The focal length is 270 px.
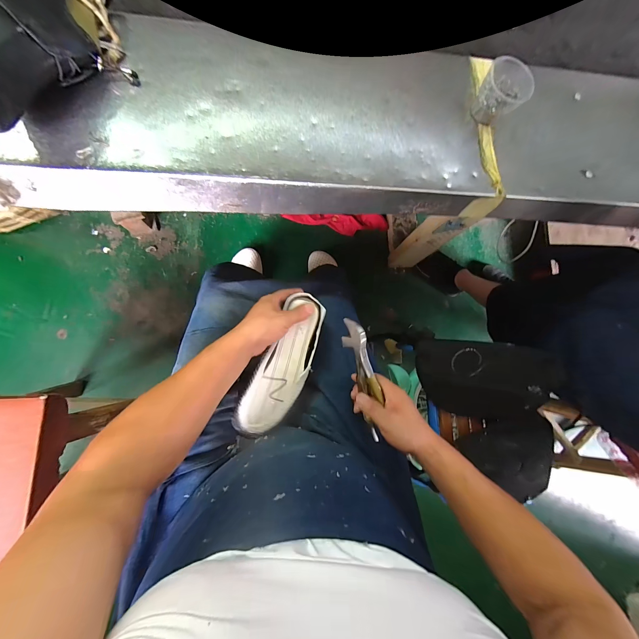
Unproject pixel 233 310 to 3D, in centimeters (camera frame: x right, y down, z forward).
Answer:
(-15.7, -1.7, 50.1)

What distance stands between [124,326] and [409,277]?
3.466 feet

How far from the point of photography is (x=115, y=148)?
33.4 centimetres

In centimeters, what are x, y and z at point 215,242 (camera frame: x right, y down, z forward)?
(-39.2, -29.2, 103.2)

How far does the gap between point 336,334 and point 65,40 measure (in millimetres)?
489

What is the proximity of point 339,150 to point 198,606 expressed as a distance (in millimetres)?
471

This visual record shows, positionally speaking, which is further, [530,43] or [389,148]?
[530,43]

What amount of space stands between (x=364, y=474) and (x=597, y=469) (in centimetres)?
100.2

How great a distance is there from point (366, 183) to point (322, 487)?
377 mm

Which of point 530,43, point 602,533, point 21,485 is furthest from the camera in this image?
point 602,533

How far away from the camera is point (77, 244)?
0.964m

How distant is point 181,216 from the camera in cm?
103.2

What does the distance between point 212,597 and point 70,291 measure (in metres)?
1.113

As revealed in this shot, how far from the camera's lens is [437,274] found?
3.418 ft

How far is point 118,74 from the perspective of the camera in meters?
0.340

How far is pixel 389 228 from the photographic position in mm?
1034

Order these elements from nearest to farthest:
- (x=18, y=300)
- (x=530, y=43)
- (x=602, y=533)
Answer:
(x=530, y=43)
(x=18, y=300)
(x=602, y=533)

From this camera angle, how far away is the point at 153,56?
34.8 cm

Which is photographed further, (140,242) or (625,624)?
(140,242)

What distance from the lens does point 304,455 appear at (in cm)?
36.0

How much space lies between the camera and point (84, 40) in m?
0.304

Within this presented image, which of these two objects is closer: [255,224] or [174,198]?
[174,198]

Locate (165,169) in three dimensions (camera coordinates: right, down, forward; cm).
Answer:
(-18.9, -18.4, 33.5)
